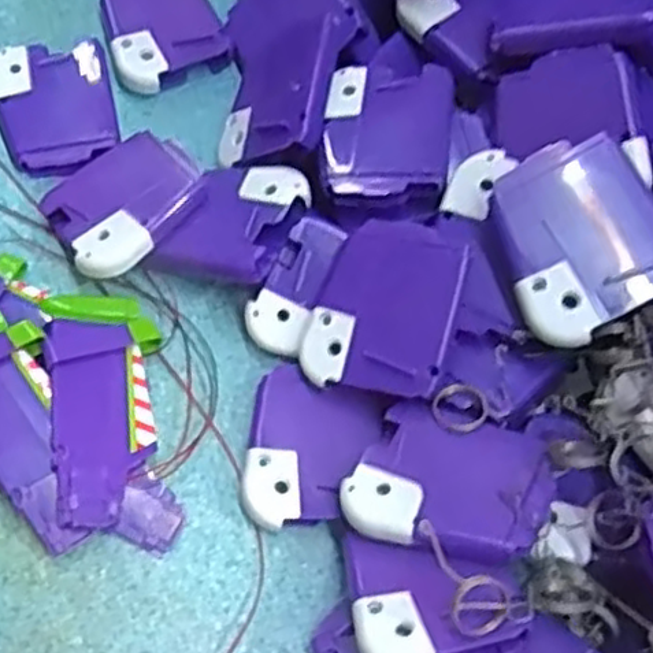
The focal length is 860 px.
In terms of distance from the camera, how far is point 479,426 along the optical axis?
1.008 feet

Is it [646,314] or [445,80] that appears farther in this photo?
[445,80]

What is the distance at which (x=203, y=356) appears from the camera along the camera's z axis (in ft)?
1.106

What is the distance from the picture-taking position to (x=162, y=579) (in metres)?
0.296

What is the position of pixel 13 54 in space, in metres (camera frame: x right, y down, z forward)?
(-0.135, -0.117, 0.367)

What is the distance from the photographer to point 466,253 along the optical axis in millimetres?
318

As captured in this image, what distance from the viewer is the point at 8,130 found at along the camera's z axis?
361 mm

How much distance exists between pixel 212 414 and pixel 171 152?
0.108 m

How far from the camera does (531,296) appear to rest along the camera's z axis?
0.307 m

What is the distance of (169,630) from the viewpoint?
289mm

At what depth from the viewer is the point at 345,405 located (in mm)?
321

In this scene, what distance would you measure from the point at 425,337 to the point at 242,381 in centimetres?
7.2

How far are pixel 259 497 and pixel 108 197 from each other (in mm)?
133

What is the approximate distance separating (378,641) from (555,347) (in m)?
0.118

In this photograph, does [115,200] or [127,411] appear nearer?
[127,411]

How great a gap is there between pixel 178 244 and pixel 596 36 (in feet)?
0.543

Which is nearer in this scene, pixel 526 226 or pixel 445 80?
pixel 526 226

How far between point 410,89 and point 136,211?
0.116 m

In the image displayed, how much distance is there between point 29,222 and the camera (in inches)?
13.84

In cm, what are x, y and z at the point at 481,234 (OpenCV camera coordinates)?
(5.4, -3.2, 32.9)

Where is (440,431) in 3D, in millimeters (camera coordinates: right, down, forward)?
(38, 37, 309)

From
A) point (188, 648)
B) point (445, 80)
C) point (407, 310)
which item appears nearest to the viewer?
point (188, 648)

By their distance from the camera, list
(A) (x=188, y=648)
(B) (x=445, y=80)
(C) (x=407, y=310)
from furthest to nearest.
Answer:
(B) (x=445, y=80), (C) (x=407, y=310), (A) (x=188, y=648)
